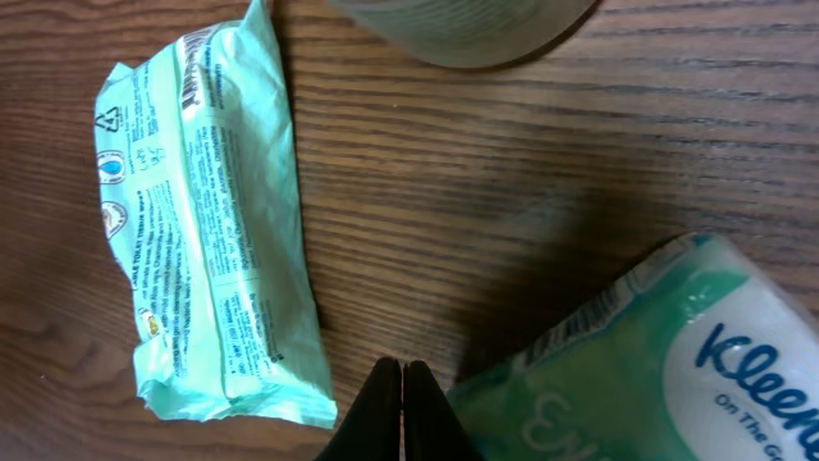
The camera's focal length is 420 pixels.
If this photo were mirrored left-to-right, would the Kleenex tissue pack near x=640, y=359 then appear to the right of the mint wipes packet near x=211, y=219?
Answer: no
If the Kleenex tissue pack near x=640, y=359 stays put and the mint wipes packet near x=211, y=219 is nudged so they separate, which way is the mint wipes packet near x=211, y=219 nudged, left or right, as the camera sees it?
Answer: left
